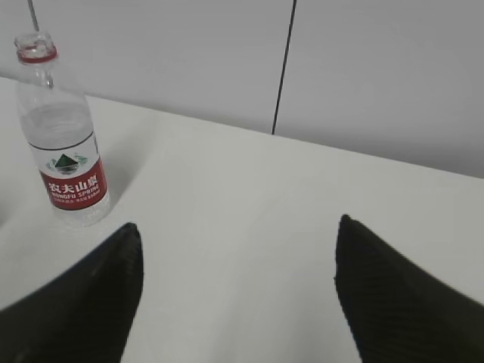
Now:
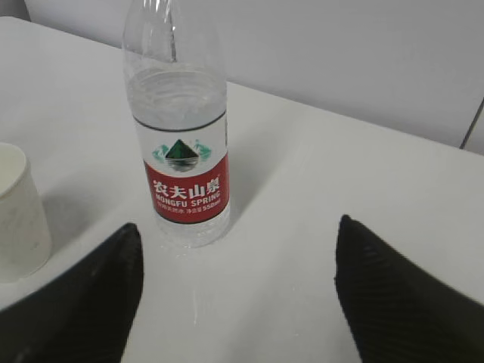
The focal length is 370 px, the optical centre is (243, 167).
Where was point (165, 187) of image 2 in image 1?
[57, 186]
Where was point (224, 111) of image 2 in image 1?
[92, 131]
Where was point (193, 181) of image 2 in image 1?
[78, 180]
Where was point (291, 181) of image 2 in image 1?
[155, 170]
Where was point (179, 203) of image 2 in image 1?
[70, 195]
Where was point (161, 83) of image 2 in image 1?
[46, 120]
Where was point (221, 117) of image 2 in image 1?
[91, 135]
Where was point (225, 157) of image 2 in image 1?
[99, 161]
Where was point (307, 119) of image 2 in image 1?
[166, 122]
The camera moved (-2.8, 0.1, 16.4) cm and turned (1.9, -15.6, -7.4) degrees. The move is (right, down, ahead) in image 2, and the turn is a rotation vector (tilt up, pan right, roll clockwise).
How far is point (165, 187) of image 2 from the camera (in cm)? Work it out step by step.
Match in image 1: (57, 186)
Lens distortion: small
With the camera's turn undone = (57, 186) rotated by (-1.9, 15.6, 7.4) degrees = (169, 180)
Parallax in y = 180 - 187 = -7 px, too small to triangulate
Depth by eye ~ 26.4 cm
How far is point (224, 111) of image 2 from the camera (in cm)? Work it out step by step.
Match in image 1: (92, 131)
Lens distortion: small
With the camera's turn undone = (92, 131) rotated by (-1.9, 15.6, 7.4) degrees = (205, 134)
Parallax in y = 134 - 111 = 23 px
Pixels from centre = 134 - 167 = -33 px
Depth = (focal length * move down - pixels from centre * move ahead) / parallax = (370 * 0.1 - (-33) * 16.4) / 23 = (37 - (-541.2)) / 23 = 578.2 / 23 = 25.1 cm
